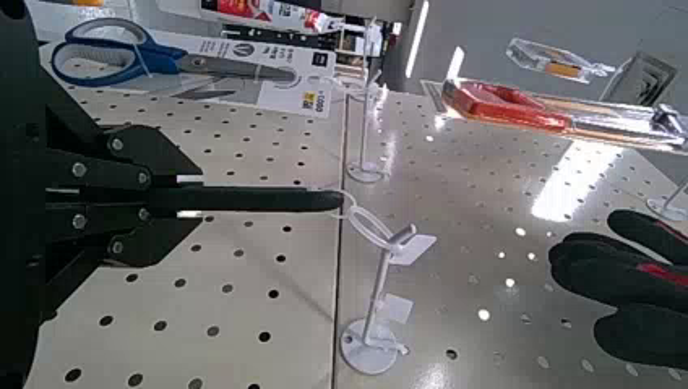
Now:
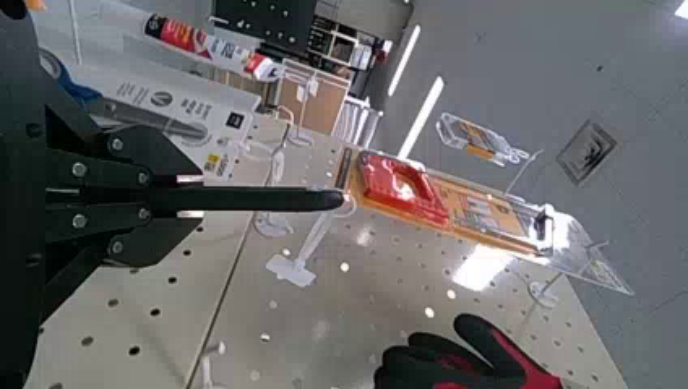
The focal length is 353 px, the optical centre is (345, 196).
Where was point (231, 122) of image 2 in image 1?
[316, 61]
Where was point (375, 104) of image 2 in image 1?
[395, 88]
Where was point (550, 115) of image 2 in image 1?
[591, 59]
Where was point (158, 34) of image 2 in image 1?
[214, 6]
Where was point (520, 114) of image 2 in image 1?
hidden
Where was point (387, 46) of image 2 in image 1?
[396, 28]
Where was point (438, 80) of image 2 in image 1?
[458, 51]
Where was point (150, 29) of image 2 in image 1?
[206, 3]
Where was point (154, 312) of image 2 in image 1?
[280, 258]
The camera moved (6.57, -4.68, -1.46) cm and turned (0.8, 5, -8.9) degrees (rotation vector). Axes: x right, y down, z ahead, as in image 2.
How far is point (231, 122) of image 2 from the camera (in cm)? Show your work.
In image 1: (316, 61)
Lens distortion: small
With the camera's turn undone = (316, 61) rotated by (-0.8, -5, 8.9) degrees = (306, 60)
Disparity in x = 306 - 231 = 75 px
Pixels from centre = 306 - 345 = -39 px
Depth = (focal length * move right - pixels from centre * move ahead) / disparity = (353 * 6.57 - (-39) * (-1.46)) / 75 = (2319.21 - 56.94) / 75 = 2262.27 / 75 = 30.2 cm
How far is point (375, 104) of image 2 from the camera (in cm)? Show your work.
In image 1: (395, 88)
Lens distortion: small
With the camera's turn undone = (395, 88) rotated by (-0.8, -5, 8.9) degrees = (379, 101)
Disparity in x = 379 - 375 = 4 px, too small to triangulate
Depth ≈ 580.0 cm
